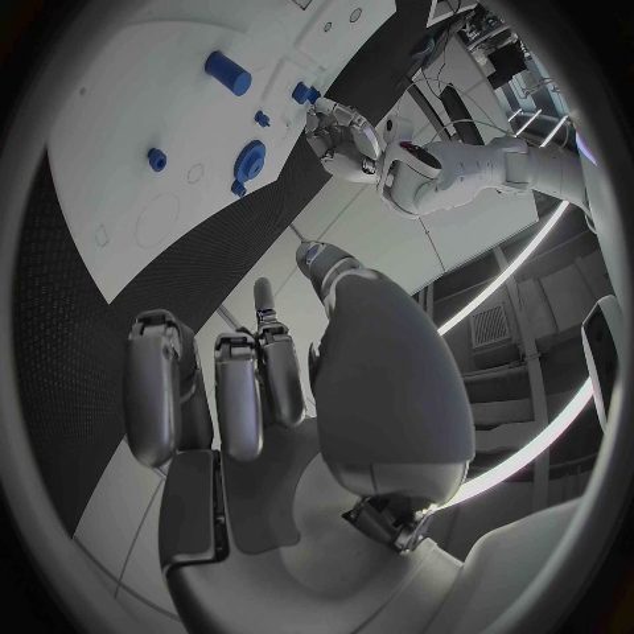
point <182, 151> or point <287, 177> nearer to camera In this photo, of point <182, 151> and point <287, 177>, the one closer to the camera is point <182, 151>.
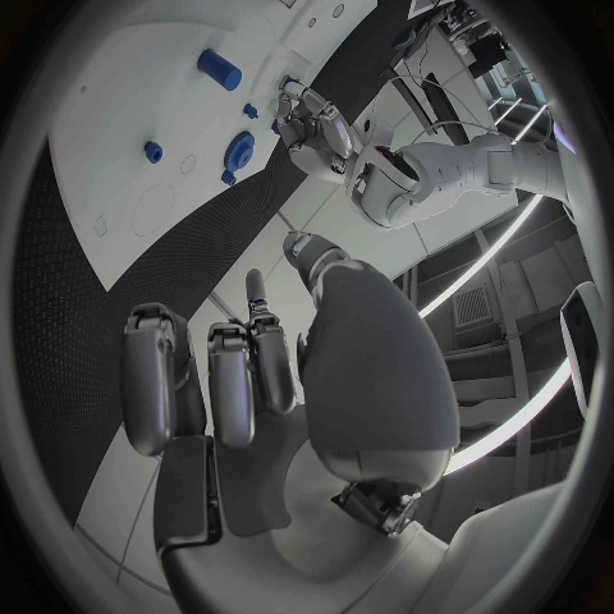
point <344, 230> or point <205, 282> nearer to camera In this photo, of point <344, 230> and point <205, 282>, the one closer to the camera is point <205, 282>.
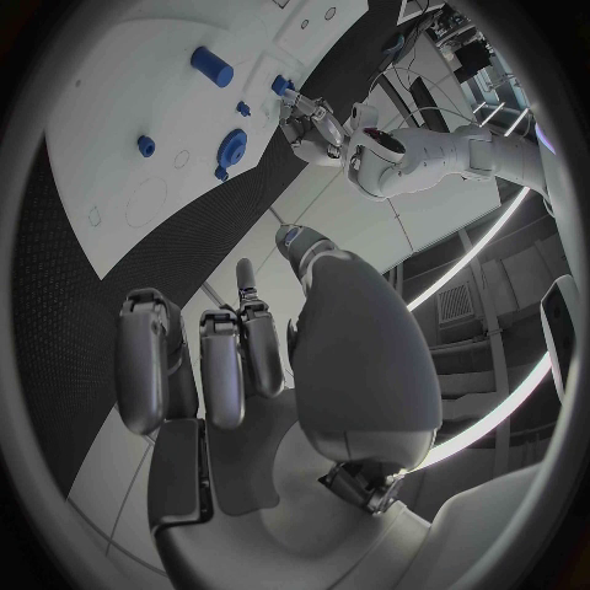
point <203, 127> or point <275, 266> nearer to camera In this photo, of point <203, 127> and point <275, 266>, the one closer to the camera is point <203, 127>.
